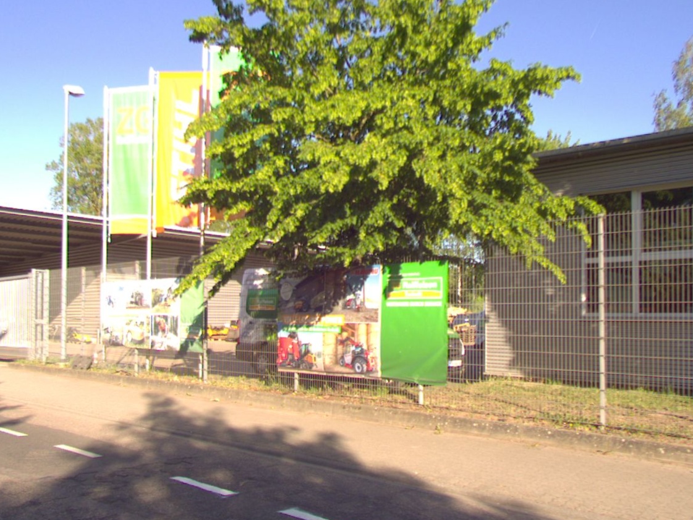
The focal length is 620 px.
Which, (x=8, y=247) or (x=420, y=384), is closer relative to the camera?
(x=420, y=384)

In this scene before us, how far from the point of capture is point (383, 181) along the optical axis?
7.05 metres

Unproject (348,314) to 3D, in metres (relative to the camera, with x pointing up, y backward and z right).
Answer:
(-0.83, -9.62, 0.04)

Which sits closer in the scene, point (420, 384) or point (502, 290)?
point (420, 384)

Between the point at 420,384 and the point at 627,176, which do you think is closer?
the point at 420,384

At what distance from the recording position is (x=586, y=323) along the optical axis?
11.7m

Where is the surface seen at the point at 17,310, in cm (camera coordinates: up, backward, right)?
(-149, -1838, -1001)

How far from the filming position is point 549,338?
12.2 metres

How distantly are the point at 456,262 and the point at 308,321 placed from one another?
2610mm

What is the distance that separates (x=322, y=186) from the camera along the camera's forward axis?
329 inches

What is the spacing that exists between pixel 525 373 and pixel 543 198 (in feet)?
17.0

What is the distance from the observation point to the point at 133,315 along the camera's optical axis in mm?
13717

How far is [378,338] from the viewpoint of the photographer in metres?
9.23

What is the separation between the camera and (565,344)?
39.3ft

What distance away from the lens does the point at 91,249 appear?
33.2m

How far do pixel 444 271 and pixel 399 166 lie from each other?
1.99m

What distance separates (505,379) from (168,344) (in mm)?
7040

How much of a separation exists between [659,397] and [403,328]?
192 inches

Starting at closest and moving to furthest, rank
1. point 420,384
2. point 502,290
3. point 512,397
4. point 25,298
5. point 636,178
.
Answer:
point 420,384 → point 512,397 → point 636,178 → point 502,290 → point 25,298

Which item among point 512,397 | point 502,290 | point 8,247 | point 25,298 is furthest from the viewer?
point 8,247

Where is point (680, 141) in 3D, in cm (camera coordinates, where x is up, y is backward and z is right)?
(191, -1070, 561)

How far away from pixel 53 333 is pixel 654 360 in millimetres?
14195

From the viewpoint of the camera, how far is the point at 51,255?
3555 centimetres
